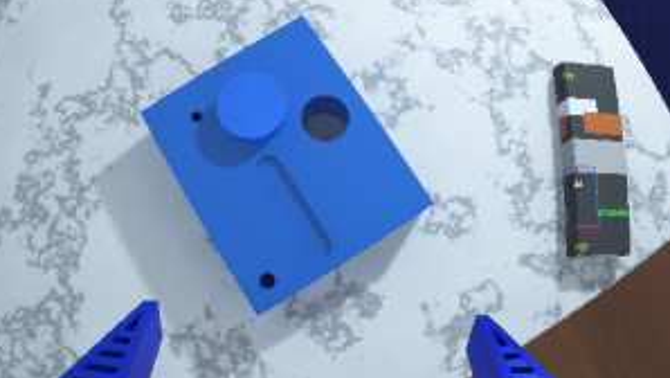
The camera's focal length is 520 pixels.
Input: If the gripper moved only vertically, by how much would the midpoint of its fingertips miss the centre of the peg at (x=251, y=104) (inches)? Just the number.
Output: 4.9
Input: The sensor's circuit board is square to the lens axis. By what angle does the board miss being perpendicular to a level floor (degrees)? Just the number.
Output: 79
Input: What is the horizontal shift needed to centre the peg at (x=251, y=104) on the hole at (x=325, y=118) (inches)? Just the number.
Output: 1.8
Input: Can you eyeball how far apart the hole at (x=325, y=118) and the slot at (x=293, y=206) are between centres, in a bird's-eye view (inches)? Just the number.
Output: 2.3
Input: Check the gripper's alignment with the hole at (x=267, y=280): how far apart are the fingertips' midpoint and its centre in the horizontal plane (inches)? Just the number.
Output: 1.3
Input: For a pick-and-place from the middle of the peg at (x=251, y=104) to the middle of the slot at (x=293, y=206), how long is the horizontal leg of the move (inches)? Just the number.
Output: 2.6
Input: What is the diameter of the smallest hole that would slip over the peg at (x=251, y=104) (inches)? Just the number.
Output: 1.7
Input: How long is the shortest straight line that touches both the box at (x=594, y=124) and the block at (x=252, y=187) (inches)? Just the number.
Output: 4.3
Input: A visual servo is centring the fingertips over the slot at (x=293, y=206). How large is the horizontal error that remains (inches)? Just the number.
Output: 2.4
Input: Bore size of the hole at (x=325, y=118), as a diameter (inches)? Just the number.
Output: 1.2
